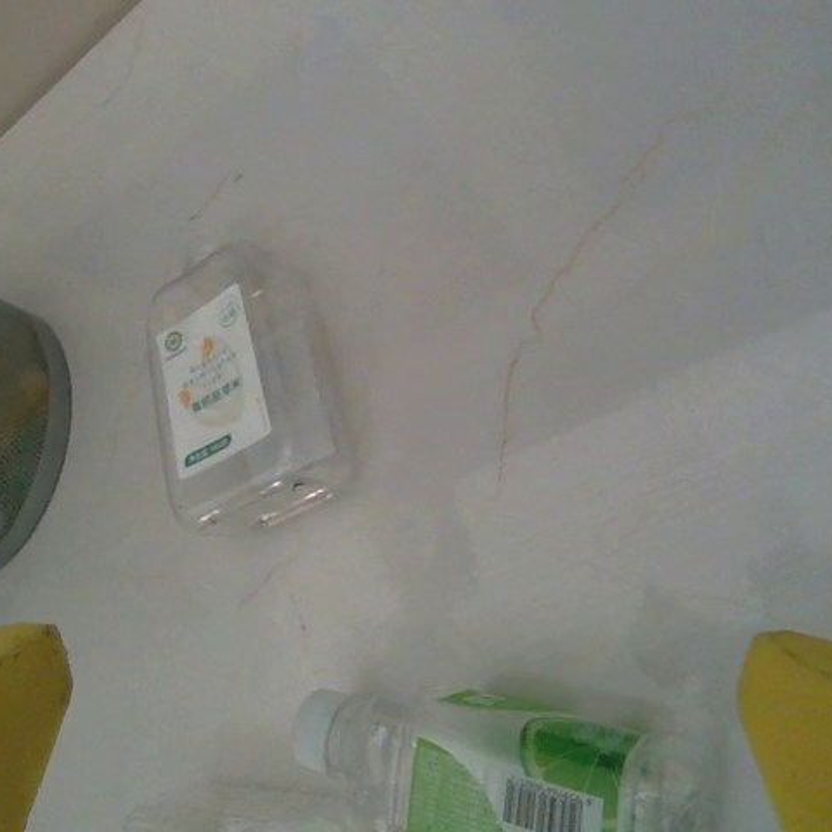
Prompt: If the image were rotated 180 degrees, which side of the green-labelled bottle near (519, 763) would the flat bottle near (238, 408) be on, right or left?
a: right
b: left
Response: a

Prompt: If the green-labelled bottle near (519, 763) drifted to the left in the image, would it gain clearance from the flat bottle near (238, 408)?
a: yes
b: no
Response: b

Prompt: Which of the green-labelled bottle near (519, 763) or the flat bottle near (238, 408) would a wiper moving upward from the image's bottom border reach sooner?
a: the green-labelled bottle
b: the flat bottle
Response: a

